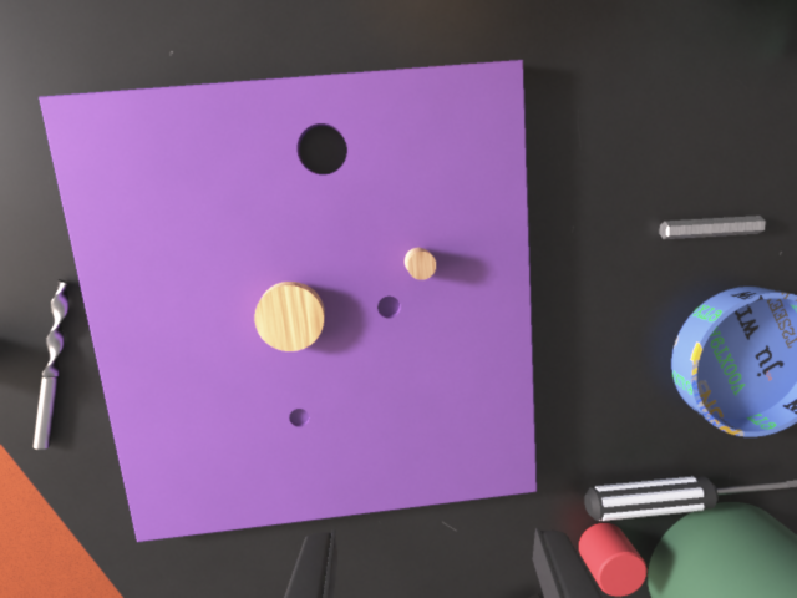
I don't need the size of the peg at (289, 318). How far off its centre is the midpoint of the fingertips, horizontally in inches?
2 in
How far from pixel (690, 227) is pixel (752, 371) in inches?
3 in
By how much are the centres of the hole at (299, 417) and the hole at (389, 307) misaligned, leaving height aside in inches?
3 in
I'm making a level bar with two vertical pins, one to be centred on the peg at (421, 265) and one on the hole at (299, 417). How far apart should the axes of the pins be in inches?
4 in
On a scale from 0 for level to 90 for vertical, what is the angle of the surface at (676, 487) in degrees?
66 degrees
